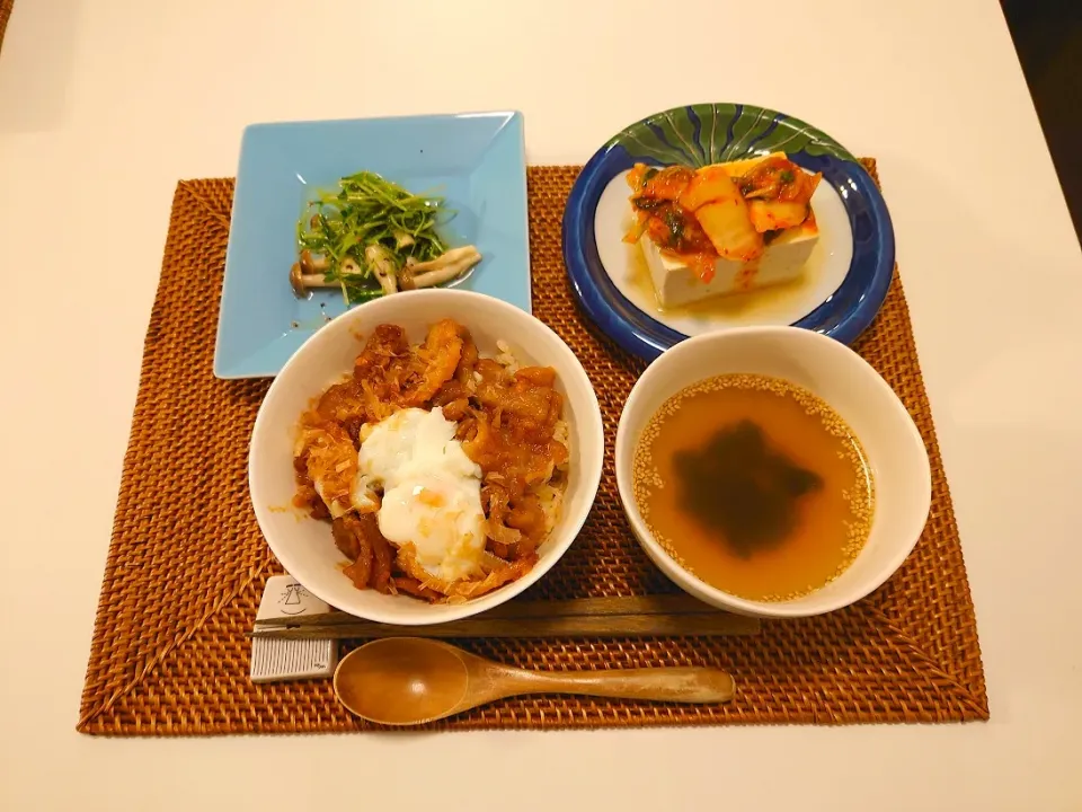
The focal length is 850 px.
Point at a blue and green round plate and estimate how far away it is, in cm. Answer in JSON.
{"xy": [707, 142], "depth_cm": 46.8}
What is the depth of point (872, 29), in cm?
54.4
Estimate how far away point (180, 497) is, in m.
0.411
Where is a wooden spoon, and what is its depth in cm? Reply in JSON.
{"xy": [484, 681], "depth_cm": 36.3}
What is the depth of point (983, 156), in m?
0.497
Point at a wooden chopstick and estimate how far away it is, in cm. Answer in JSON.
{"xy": [538, 621], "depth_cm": 37.1}
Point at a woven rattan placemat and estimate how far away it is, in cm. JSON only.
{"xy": [228, 562], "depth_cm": 39.4}
